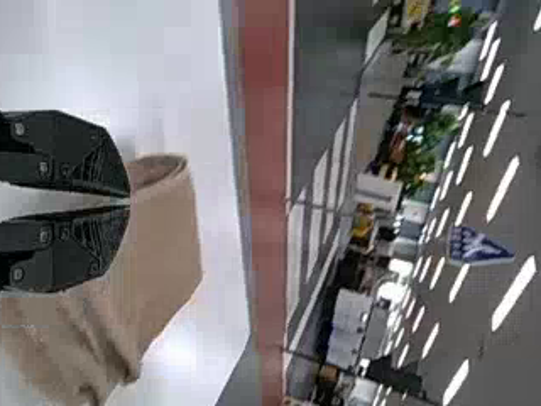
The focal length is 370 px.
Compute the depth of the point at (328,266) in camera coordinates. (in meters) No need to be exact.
7.80
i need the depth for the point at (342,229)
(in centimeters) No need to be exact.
815
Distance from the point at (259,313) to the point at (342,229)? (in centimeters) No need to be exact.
463
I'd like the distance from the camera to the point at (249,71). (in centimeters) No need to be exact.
233
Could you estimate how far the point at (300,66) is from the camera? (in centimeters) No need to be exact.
326
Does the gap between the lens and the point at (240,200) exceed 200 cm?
Yep.
